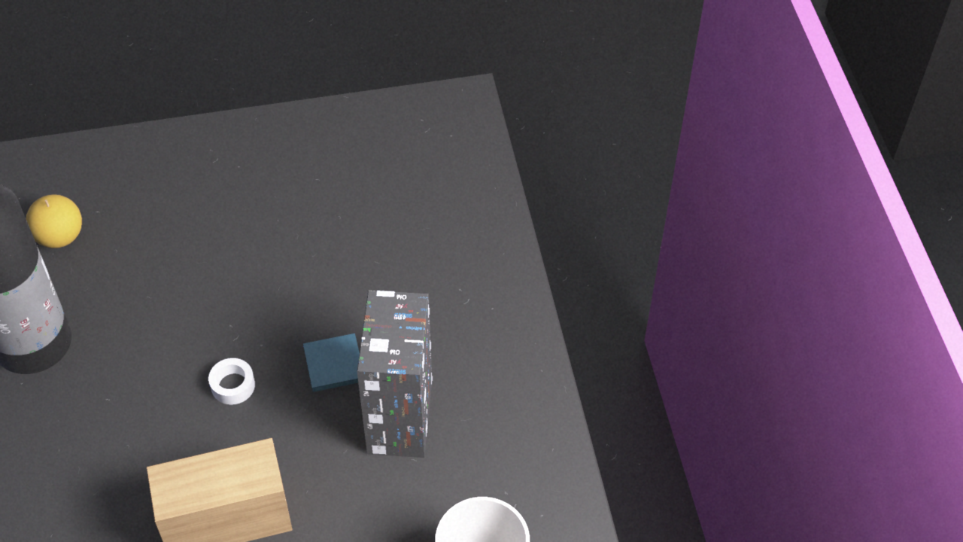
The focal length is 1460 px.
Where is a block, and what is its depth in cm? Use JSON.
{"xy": [220, 495], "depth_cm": 144.3}
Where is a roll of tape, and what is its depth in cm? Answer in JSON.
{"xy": [227, 369], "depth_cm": 162.2}
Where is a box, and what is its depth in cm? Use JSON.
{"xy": [396, 373], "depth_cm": 143.1}
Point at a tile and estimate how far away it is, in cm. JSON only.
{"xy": [332, 362], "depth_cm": 162.8}
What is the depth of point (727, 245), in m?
1.95
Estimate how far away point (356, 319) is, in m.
1.67
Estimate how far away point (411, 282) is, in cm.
170.3
